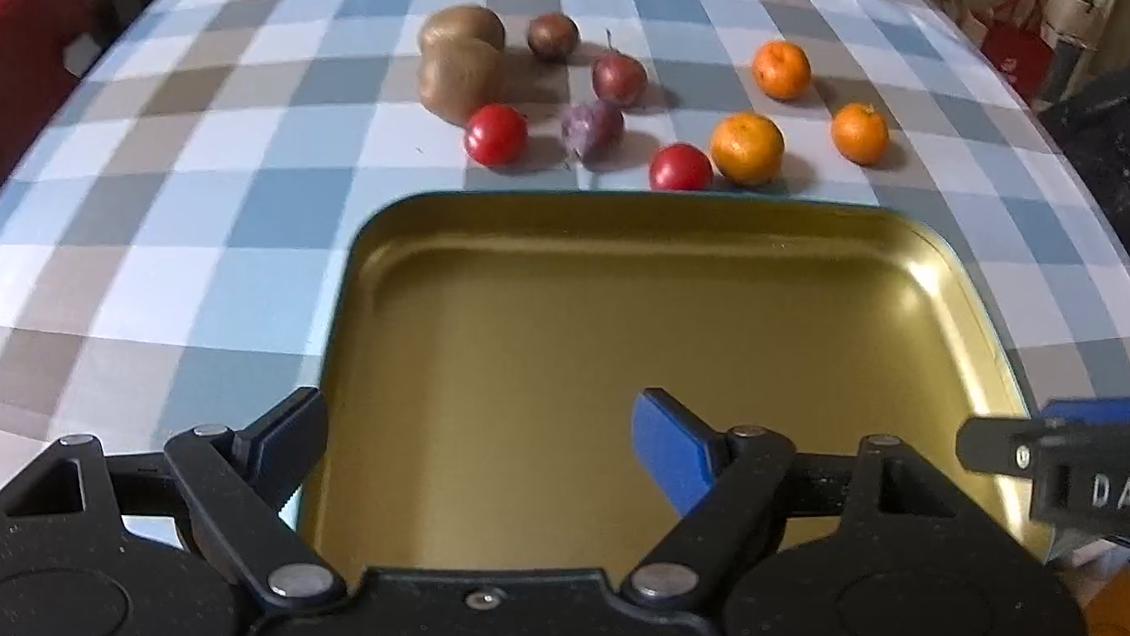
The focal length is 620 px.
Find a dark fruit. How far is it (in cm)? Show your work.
Position in the image: (552, 33)
Edges: (527, 37), (579, 37)
Size in pixels = 579 - 527 = 52 px
Actual size: about 3.7 cm
Depth = focal length * actual size / size in pixels = 620 * 3.7 / 52 = 44.1 cm
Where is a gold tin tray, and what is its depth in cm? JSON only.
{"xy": [502, 329], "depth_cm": 27.6}
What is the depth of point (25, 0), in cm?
46.6
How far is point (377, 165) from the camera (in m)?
0.357
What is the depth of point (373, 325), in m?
0.275
